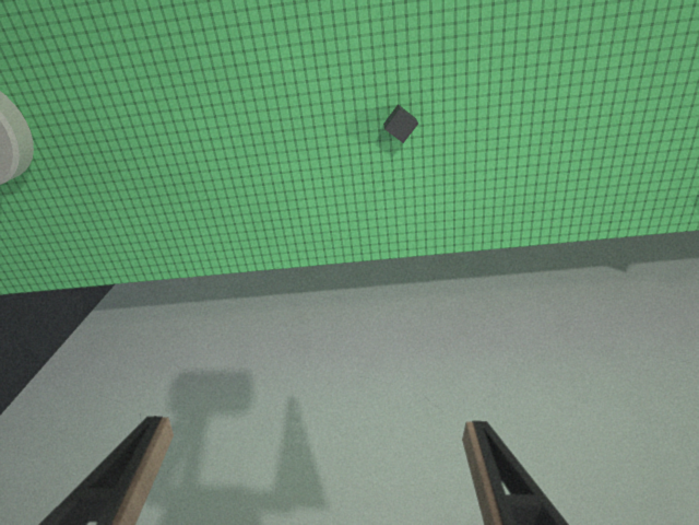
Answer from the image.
real distance the block located at (x=400, y=124) to pixel (x=632, y=142) = 199 mm
deeper of pixel (x=314, y=399) and pixel (x=670, y=93) = pixel (x=314, y=399)
sensor-to-block located at (x=400, y=124) distance = 337 mm
distance from pixel (x=314, y=399) to pixel (x=697, y=217) = 400 mm
pixel (x=670, y=93)–pixel (x=371, y=277) distance = 387 mm
